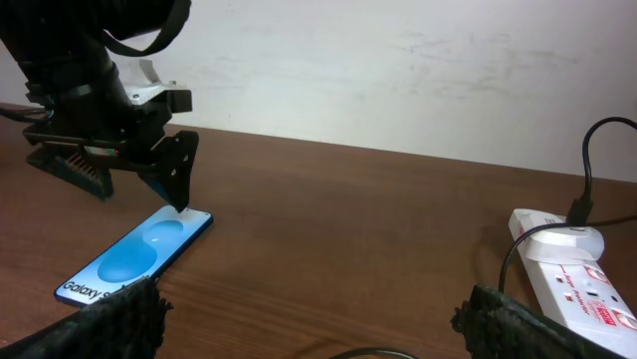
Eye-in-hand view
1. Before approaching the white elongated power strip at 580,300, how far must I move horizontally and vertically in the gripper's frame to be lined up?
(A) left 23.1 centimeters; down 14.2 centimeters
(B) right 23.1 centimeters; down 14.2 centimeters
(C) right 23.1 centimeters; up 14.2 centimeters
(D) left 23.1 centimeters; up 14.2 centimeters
(B) right 23.1 centimeters; down 14.2 centimeters
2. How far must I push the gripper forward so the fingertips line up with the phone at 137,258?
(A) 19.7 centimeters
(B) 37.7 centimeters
(A) 19.7 centimeters
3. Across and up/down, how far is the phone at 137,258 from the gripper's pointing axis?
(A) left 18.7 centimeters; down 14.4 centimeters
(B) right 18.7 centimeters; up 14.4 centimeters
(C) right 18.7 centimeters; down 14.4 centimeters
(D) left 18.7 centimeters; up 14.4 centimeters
(A) left 18.7 centimeters; down 14.4 centimeters
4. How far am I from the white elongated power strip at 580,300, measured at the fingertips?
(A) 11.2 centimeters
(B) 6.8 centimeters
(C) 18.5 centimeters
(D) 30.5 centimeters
(D) 30.5 centimeters
